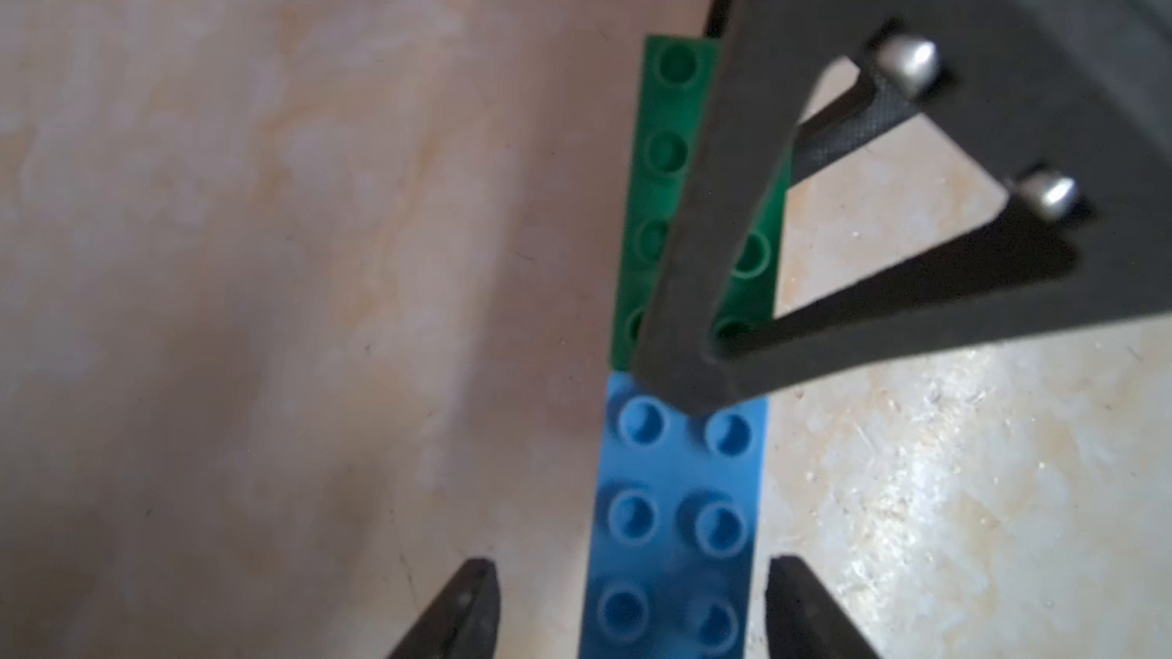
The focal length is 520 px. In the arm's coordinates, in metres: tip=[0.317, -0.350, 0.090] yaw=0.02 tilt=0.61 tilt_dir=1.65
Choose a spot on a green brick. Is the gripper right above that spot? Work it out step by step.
Green brick: at (679, 61)
Where the gripper would land: (628, 585)
Error right in the image ≈ 0.011 m
Error up in the image ≈ 0.093 m
Image right, in the arm's axes = (cos(yaw), sin(yaw)) = (cos(0.02), sin(0.02)) = (1.000, 0.020)
Image up, in the arm's axes = (-sin(yaw), cos(yaw)) = (-0.020, 1.000)
Move = error right × image right + error up × image up = 0.011 × (1.000, 0.020) + 0.093 × (-0.020, 1.000) = (0.009, 0.093) m
Goal = tip + move = (0.317, -0.350) + (0.009, 0.093) = (0.326, -0.257) m
Distance to move = √(0.009² + 0.093²) = 0.093 m
Lined up (within 0.02 m)? 0.093 ≥ 0.02, so no
